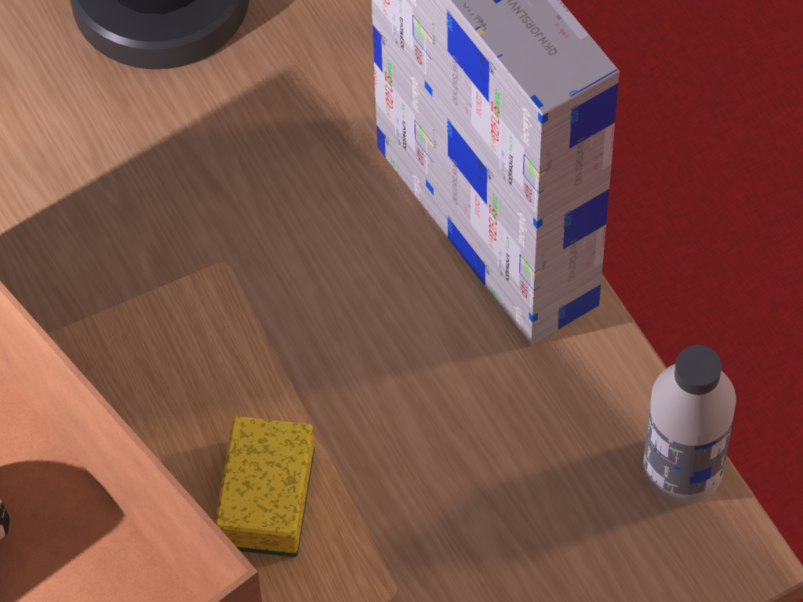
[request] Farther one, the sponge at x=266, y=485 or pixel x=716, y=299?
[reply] pixel x=716, y=299
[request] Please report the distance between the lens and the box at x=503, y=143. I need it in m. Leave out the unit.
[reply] 2.0
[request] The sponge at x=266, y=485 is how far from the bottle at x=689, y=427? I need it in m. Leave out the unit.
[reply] 0.3
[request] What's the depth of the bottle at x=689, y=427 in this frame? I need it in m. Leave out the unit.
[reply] 2.0
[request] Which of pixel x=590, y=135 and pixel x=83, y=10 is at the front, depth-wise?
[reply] pixel x=590, y=135
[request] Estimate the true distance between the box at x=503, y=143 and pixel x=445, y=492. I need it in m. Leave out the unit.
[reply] 0.3
